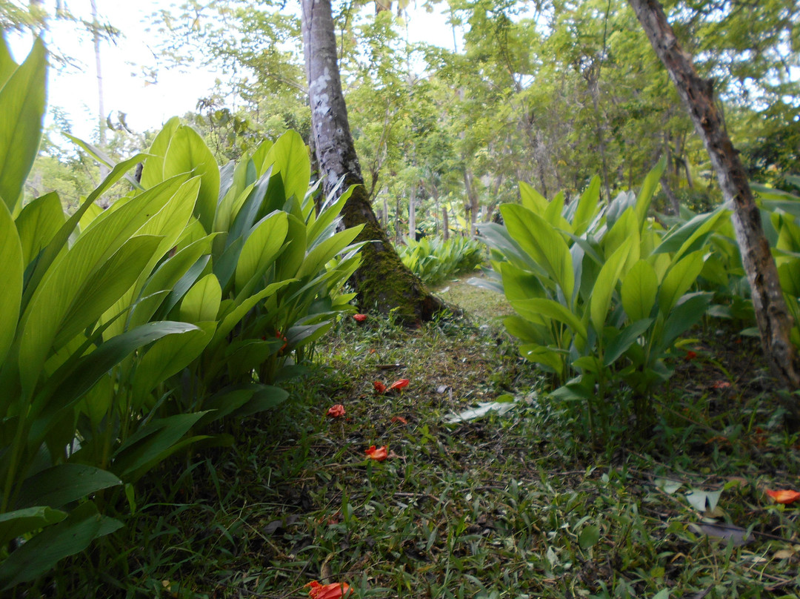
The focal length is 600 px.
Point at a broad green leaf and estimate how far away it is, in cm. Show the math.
Location: (91, 373)
Edges: (30, 417), (168, 320)
Span in pixels = √((168 - 30)² + (417 - 320)²) = 169 px
True span ≈ 36.2 cm
Depth = focal length × true span / span in pixels = 600 × 36.2 / 169 = 128.5 cm
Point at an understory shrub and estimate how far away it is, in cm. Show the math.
Location: (600, 296)
Edges: (576, 200), (641, 431)
Span in pixels = √((641 - 576)² + (431 - 200)²) = 240 px
True span ≈ 89.1 cm
Depth = focal length × true span / span in pixels = 600 × 89.1 / 240 = 222.8 cm
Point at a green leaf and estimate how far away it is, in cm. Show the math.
Location: (63, 485)
Edges: (17, 497), (113, 475)
Span in pixels = √((113 - 17)² + (497 - 475)²) = 98 px
True span ≈ 20.8 cm
Depth = focal length × true span / span in pixels = 600 × 20.8 / 98 = 127.3 cm
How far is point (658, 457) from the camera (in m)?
2.126
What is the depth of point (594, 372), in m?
2.113
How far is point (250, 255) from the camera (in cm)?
185.9
